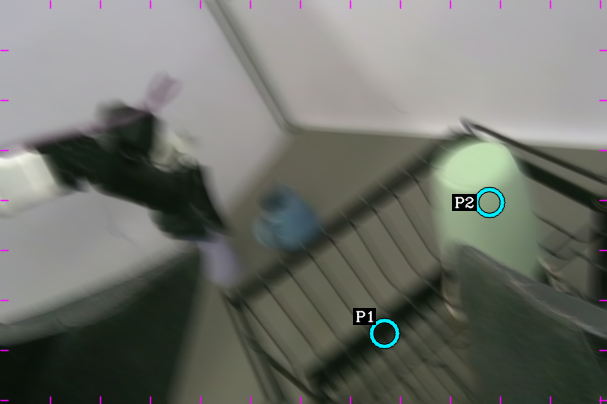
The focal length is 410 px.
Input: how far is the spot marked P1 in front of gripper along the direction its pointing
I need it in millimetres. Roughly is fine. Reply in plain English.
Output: That'd be 116 mm.
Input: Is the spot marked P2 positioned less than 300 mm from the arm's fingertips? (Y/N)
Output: Y
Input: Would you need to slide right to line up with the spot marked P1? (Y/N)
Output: Y
